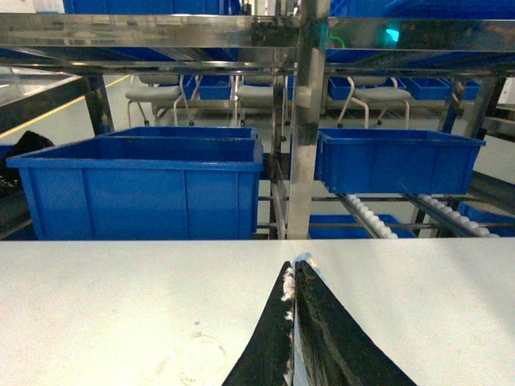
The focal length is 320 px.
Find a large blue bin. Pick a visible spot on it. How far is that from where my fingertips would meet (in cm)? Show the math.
Where the fingertips would meet: at (292, 271), depth ≈ 10.0 cm
Large blue bin: at (102, 188), depth ≈ 60.6 cm
Forward = object depth - fingertip depth = 60.6 - 10.0 = 50.6 cm
Right of the fingertips ≈ -31.2 cm
Down from the fingertips ≈ -4.1 cm
Total distance = √(forward² + right² + down²) = √(50.6² + (-31.2)² + (-4.1)²) = 59.6 cm
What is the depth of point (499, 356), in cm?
38.3
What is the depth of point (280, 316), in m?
0.074
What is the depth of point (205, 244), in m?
0.563
